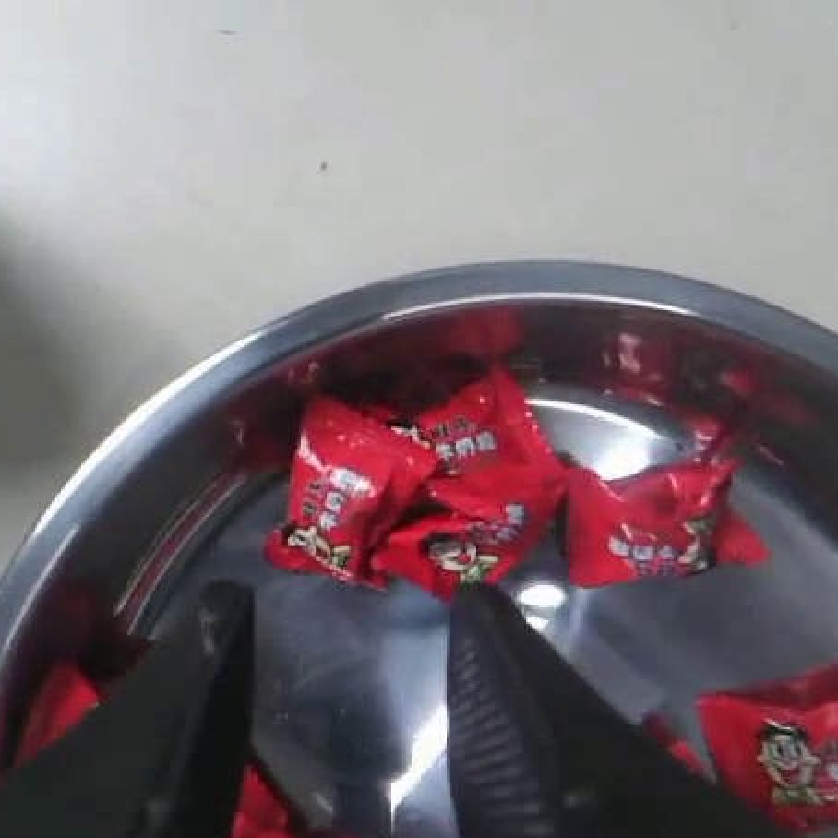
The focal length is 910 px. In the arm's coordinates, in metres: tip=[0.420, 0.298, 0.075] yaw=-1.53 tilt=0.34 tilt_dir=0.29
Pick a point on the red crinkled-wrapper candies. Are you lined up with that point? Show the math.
Red crinkled-wrapper candies: at (464, 488)
Where the gripper would land: (379, 547)
Gap right in the picture ≈ 0.018 m
Gap up in the picture ≈ 0.014 m
Picture right, in the arm's axes = (cos(yaw), sin(yaw)) = (cos(-1.53), sin(-1.53)) = (0.041, -0.999)
Picture up, in the arm's axes = (-sin(yaw), cos(yaw)) = (0.999, 0.041)
Move = gap right × picture right + gap up × picture up = 0.018 × (0.041, -0.999) + 0.014 × (0.999, 0.041) = (0.015, -0.017) m
Goal = tip + move = (0.420, 0.298) + (0.015, -0.017) = (0.435, 0.281) m
Distance to move = √(0.015² + (-0.017)²) = 0.023 m
Lined up (within 0.02 m)? 0.023 ≥ 0.02, so no
